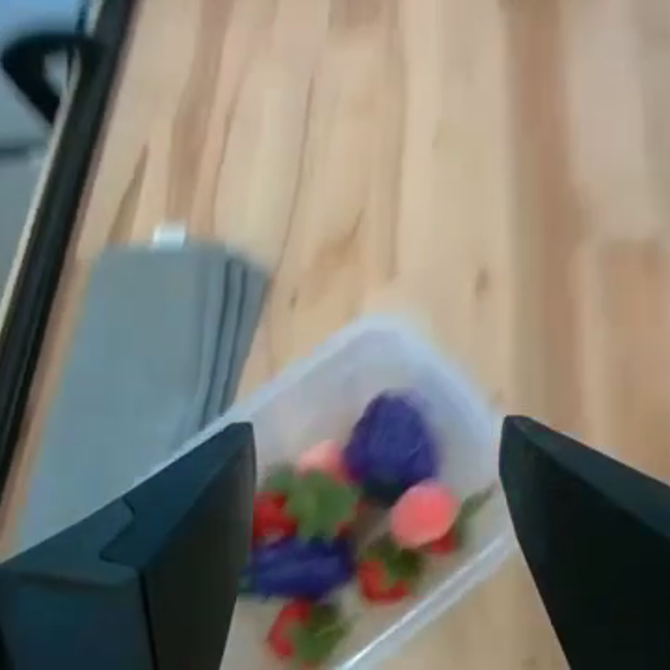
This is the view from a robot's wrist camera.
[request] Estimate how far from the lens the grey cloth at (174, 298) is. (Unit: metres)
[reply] 0.396 metres.
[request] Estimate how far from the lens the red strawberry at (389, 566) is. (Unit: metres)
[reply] 0.292 metres.
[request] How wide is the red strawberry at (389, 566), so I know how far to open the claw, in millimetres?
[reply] 30 millimetres.
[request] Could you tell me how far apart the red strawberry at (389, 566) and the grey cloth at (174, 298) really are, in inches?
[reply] 8.5 inches.
